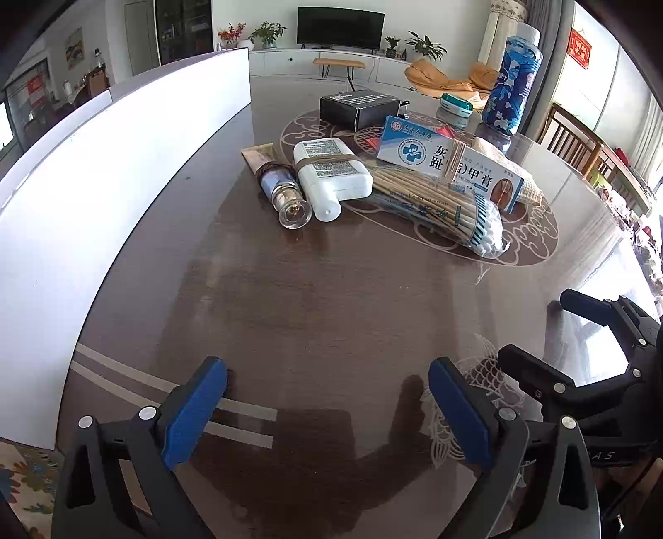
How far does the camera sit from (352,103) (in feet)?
0.778

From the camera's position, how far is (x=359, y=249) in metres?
0.160

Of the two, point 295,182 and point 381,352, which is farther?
point 295,182

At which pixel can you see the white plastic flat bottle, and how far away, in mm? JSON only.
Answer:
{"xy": [332, 170], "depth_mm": 163}

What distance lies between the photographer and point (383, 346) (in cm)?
12.7

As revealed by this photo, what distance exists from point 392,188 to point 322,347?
129mm

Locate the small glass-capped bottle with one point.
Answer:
(282, 191)

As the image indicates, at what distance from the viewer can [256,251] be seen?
154 mm

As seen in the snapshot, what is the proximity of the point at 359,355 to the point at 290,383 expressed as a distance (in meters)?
0.037

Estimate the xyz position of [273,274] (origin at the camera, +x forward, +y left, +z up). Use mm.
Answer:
(146, 30, 8)

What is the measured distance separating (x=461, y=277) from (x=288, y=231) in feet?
0.395

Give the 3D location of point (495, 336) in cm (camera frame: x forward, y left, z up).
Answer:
(13.2, -10.8, -3.1)

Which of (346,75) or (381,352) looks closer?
(381,352)

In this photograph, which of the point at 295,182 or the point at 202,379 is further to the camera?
the point at 295,182

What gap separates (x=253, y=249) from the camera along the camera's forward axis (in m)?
0.155

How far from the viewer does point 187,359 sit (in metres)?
0.115

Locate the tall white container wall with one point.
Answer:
[104,187]

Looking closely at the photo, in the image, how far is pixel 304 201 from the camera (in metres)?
0.147

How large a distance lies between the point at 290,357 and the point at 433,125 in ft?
1.287

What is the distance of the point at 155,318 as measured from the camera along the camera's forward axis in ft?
0.411
